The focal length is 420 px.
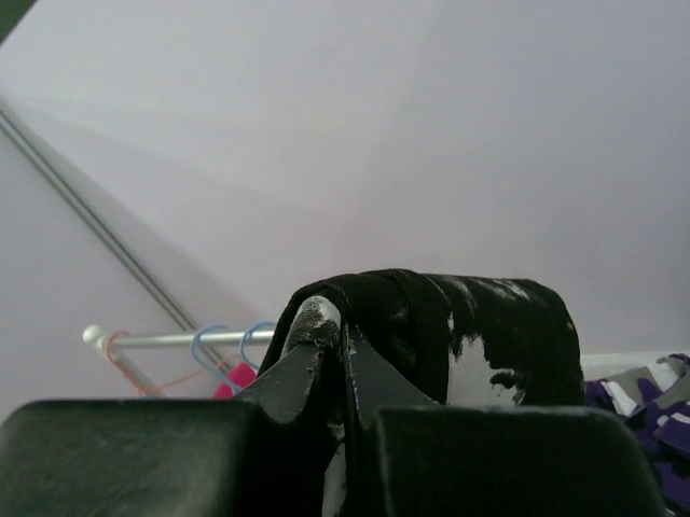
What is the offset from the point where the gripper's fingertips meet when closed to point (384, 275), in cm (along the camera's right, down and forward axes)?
(1.8, -1.5, 0.6)

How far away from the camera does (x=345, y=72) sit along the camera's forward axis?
59.7 cm

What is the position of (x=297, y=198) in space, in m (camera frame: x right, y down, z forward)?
(-0.088, -0.116, 0.776)

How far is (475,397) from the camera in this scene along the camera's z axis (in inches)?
6.02

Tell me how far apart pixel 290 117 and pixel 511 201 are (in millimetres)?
367

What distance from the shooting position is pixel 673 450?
18.11 inches

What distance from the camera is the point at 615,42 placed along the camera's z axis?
1.544ft

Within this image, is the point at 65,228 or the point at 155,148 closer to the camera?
the point at 155,148

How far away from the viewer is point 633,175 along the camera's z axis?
0.55 metres

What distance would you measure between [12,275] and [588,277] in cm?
112.1

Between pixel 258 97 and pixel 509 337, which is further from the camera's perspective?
pixel 258 97

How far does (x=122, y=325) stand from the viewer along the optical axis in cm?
105.5

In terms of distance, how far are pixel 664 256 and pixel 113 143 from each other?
1000mm

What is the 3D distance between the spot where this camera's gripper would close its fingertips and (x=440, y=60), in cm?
50.1

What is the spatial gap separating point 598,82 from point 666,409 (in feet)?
1.33

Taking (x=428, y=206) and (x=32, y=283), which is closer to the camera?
(x=428, y=206)

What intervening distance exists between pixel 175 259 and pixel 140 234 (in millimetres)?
101

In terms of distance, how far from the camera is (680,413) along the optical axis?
1.649ft

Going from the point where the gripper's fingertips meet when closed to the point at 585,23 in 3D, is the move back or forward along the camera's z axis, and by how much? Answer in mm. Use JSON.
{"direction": "forward", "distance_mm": 319}

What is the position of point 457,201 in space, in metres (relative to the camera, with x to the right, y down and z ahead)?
(0.177, -0.095, 0.664)

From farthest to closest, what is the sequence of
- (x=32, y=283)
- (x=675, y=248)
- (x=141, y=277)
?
(x=141, y=277), (x=32, y=283), (x=675, y=248)

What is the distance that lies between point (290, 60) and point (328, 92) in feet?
0.23

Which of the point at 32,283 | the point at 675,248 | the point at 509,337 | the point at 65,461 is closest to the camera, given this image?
the point at 65,461

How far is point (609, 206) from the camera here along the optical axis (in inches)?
22.95

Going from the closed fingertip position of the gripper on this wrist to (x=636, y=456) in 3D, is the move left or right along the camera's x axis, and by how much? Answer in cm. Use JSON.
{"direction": "right", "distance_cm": 2.6}

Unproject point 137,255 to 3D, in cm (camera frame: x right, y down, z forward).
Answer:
(-53.4, -1.6, 108.1)

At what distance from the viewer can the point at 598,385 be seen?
58.9 centimetres
